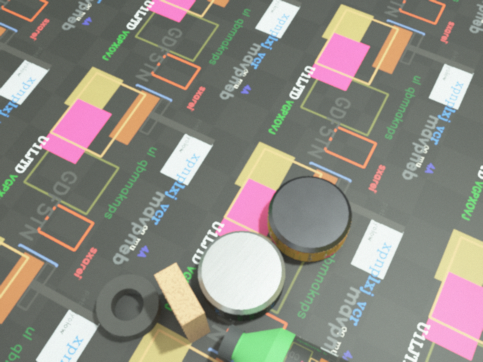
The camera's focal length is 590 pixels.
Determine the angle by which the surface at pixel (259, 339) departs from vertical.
47°

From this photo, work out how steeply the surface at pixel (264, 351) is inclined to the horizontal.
34°

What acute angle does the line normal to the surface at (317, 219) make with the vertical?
0°

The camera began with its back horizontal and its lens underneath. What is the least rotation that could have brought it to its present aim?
26°

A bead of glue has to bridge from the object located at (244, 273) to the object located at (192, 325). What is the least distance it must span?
0.01 m

